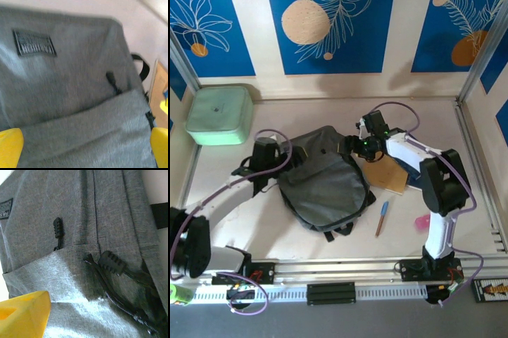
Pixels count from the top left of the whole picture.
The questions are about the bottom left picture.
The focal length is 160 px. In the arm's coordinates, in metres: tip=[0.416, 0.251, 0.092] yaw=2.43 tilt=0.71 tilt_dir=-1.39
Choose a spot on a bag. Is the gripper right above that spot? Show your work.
Bag: pixel (60, 207)
Spot straight below the gripper: (132, 285)
Offset right in the picture ≈ -0.085 m
Offset up in the picture ≈ 0.068 m
Picture right, in the arm's axes = (cos(yaw), sin(yaw)) = (cos(2.43), sin(2.43)) = (-0.757, 0.653)
Picture up, in the arm's axes = (-sin(yaw), cos(yaw)) = (-0.653, -0.757)
Move = offset right × picture right + offset up × picture up = -0.085 × (-0.757, 0.653) + 0.068 × (-0.653, -0.757) = (0.020, -0.107) m
Goal = tip + move = (0.416, 0.251) + (0.020, -0.107) = (0.436, 0.144) m
Distance to move = √(0.020² + (-0.107)²) = 0.109 m
Lined up (within 0.02 m)? 0.109 ≥ 0.02, so no
